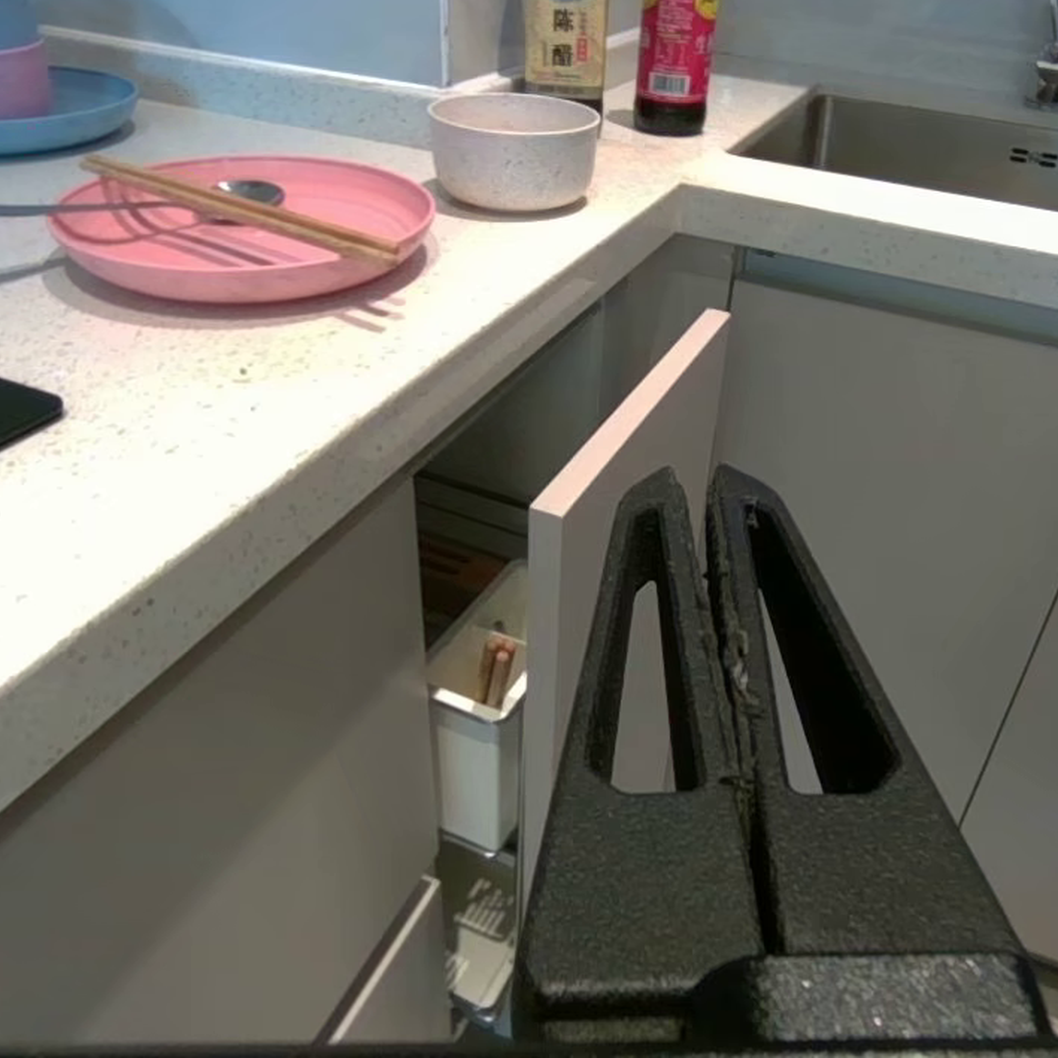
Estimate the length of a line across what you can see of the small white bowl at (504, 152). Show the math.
Actual span: about 10.4 cm
Edges: (433, 152), (596, 152)
Apparent span = 596 - 433 = 163 px
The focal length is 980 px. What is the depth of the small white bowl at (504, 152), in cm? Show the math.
Distance = focal length * actual span / apparent span = 980 * 10.4 / 163 = 62.5 cm
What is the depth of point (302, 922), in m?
0.54
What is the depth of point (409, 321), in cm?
48.6
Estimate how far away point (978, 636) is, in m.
0.88
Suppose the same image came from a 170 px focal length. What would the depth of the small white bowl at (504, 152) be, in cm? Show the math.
Distance = focal length * actual span / apparent span = 170 * 10.4 / 163 = 10.8 cm
